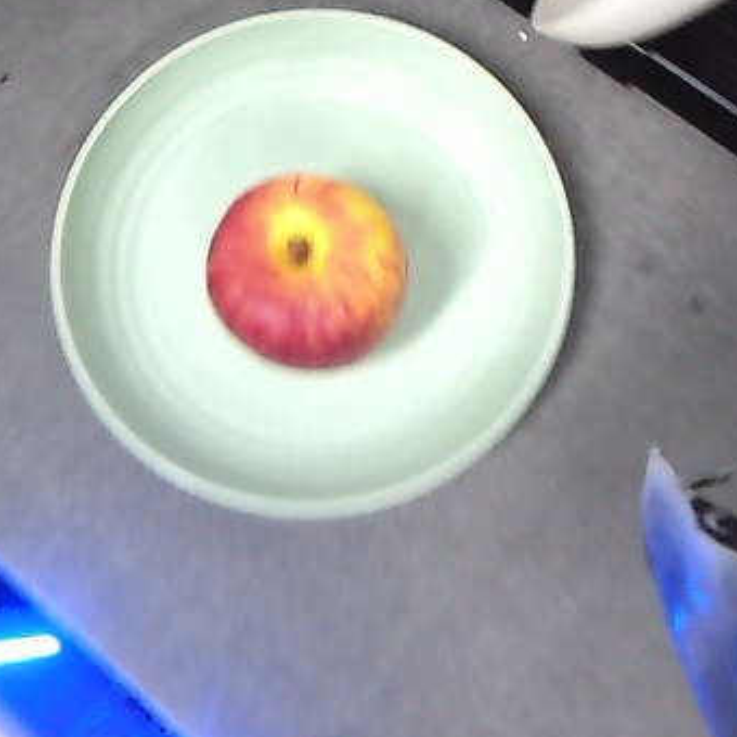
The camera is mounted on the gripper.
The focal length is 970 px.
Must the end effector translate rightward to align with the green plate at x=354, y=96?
yes

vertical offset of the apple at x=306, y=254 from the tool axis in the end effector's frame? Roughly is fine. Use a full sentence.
The up/down offset of the apple at x=306, y=254 from the tool axis, in the gripper frame, is 1 in down.

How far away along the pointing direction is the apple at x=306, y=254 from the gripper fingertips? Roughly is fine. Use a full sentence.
Depth-wise, along the approach, the apple at x=306, y=254 lies in front of the fingers by 8 in.

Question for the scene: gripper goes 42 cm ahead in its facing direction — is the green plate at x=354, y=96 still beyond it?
no

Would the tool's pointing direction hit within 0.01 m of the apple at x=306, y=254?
no

